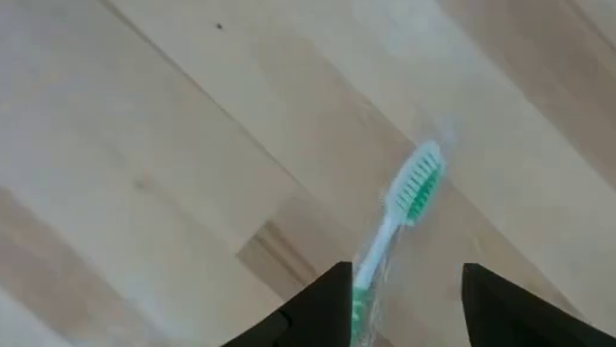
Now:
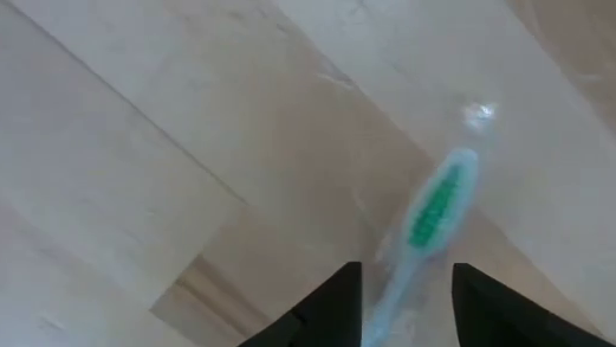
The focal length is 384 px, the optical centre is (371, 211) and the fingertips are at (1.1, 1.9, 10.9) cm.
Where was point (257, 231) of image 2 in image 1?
[306, 205]
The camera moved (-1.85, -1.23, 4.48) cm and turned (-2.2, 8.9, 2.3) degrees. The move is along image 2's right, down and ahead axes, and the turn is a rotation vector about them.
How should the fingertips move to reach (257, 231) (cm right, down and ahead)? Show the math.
Match in image 1: (306, 205)
Lens distortion: small
Corrected for the turn = (306, 205) rotated by (2.2, -8.9, -2.3) degrees = (242, 194)
Parallax in y = 194 − 231 = -37 px
Pixels from centre = 194 − 211 = -17 px
Depth = (focal length × move down − pixels from centre × move ahead) ÷ parallax = (384 × (-1.23) − (-17) × 4.48) ÷ (-37) = (-472.32 − (-76.16)) ÷ (-37) = -396.16 ÷ (-37) = 10.7 cm
Right of the camera = (x − centre x) × depth ÷ focal length = (257 − 371) × 10.7 ÷ 384 = -3.2 cm
Down from the camera = (y − centre y) × depth ÷ focal length = (231 − 211) × 10.7 ÷ 384 = 0.6 cm
Offset = (right, down, depth) − fingertips = (-3.2, 0.6, 10.7) − (1.1, 1.9, 10.9) = (-4.3, -1.3, -0.2) cm
Would the fingertips close on that exact spot? maybe
